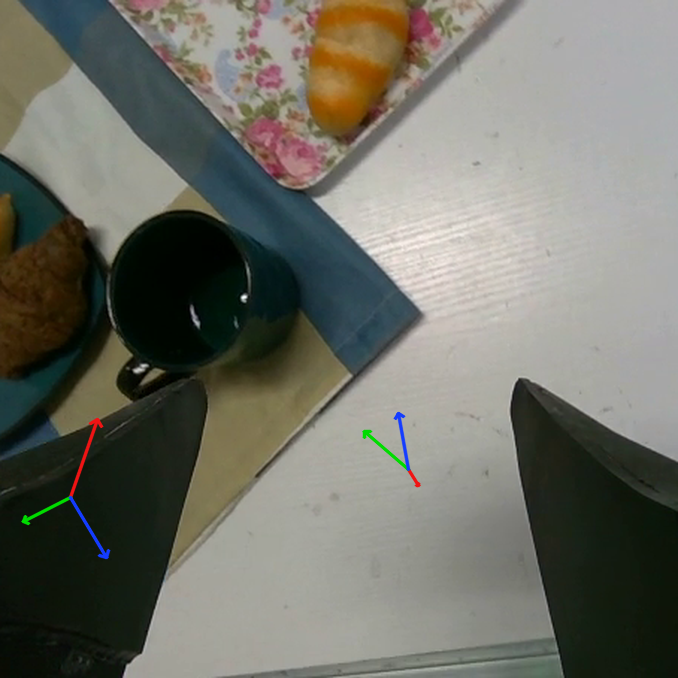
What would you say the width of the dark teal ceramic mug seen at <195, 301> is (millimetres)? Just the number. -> 103
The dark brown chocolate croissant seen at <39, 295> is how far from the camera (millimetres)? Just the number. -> 377
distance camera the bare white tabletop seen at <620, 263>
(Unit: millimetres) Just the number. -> 359
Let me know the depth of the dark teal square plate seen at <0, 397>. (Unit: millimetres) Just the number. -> 420
